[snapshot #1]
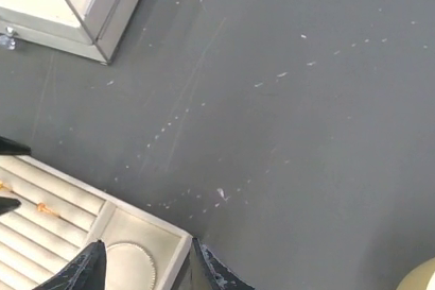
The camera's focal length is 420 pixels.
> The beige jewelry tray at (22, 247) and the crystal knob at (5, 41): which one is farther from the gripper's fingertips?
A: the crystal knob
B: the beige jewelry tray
A
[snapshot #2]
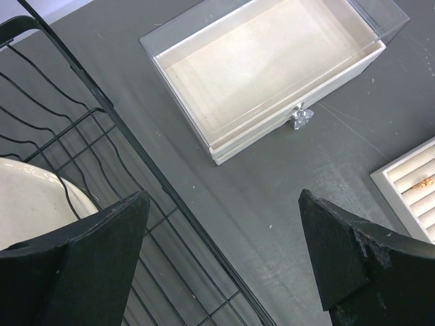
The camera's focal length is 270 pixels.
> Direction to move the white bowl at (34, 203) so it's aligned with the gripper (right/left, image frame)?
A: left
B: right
B
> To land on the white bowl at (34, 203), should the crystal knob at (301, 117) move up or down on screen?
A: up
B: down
B
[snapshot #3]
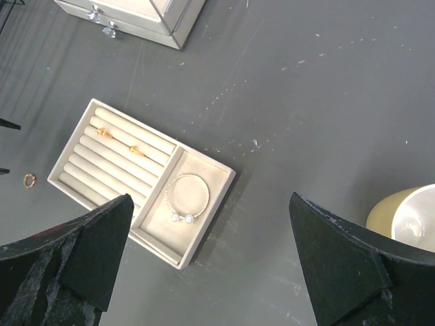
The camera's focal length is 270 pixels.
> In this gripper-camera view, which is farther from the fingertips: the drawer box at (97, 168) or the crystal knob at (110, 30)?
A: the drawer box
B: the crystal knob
B
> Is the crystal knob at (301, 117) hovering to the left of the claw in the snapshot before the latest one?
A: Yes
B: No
B
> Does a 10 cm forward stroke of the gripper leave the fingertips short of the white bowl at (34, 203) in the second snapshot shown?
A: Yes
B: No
B
